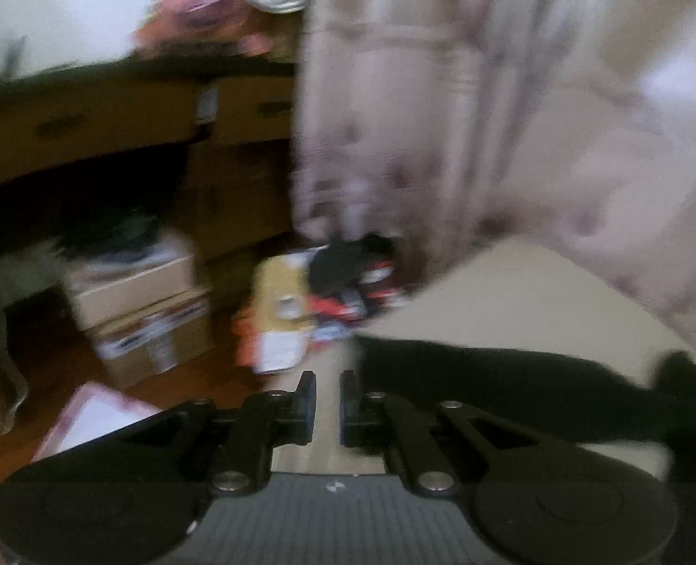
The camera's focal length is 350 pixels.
What is the depth separation between the spot at pixel (459, 80) and the spot at pixel (397, 217), the farther of the two (meters)?

0.255 metres

Tell me how far into the scene the spot at pixel (98, 400) sits, measured from the camera. (Unit: meters)

0.641 metres

What is the true 3D distance from the spot at pixel (397, 217) to the spot at pixel (459, 80) (meters)?

0.329 metres

how much further back is the spot at pixel (327, 248) compared to the spot at pixel (567, 305)
(Unit: meters)

0.403 metres

Where along the depth axis is the spot at pixel (450, 215), counting from the camera (meters)?

0.618 metres

Under 0.28 metres from the camera, the spot at pixel (109, 253)? Yes or no?

No

